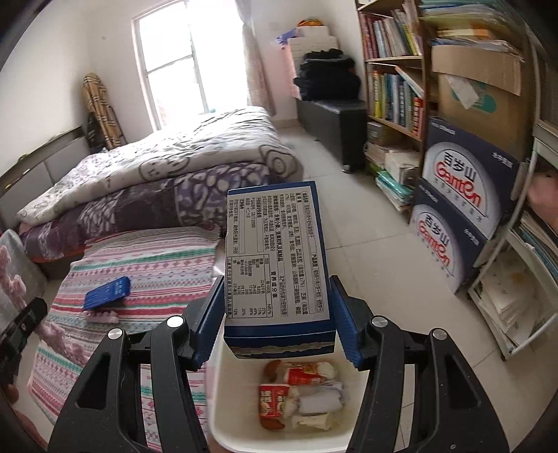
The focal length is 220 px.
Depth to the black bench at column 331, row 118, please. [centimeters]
about 112 centimeters
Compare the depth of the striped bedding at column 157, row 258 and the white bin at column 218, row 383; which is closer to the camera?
the white bin
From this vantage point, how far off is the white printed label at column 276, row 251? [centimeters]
about 12 centimeters
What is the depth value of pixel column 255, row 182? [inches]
about 23 inches
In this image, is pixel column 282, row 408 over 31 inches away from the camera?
nope
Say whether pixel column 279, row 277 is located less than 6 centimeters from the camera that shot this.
nope
